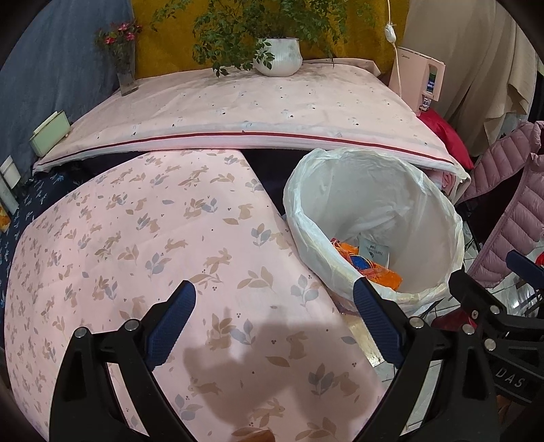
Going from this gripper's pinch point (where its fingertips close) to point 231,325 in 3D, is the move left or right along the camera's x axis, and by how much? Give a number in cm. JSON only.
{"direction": "left", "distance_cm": 3.6}

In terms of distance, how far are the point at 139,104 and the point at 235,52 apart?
1.133 ft

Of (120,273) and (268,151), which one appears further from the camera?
(268,151)

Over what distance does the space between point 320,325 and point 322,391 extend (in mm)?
62

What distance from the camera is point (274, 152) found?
34.2 cm

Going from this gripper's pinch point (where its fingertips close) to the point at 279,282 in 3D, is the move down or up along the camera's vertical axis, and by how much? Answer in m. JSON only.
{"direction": "down", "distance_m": 0.022}

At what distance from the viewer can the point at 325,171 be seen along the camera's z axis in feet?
0.994

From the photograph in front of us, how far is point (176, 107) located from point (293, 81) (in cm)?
34.2

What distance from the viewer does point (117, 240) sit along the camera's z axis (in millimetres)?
223

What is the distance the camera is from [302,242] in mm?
198

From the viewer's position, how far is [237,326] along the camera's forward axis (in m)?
0.164

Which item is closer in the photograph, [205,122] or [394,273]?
[394,273]

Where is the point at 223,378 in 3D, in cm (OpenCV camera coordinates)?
(-4.1, 13.1, 13.5)

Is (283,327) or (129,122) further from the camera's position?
(129,122)

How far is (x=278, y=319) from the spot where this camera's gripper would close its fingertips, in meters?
0.063

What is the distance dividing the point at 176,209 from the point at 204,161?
10.3cm

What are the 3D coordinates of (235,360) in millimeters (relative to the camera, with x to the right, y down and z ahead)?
(-31, 117, 145)

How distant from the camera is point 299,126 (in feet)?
1.012

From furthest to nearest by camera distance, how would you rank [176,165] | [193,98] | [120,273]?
[193,98] → [176,165] → [120,273]

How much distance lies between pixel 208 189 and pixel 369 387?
0.289 m

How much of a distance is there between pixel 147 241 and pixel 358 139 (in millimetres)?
339

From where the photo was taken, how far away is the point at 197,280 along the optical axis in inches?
7.55

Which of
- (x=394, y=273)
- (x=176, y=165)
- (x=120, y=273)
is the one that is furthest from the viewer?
(x=176, y=165)

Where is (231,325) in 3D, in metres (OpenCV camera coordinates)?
(-0.036, 0.092, 0.165)

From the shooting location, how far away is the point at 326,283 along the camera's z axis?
187mm

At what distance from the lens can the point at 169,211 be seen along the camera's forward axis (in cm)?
25.0

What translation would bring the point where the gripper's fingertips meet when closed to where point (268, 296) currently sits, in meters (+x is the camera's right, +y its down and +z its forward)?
(-0.004, 0.034, 0.051)
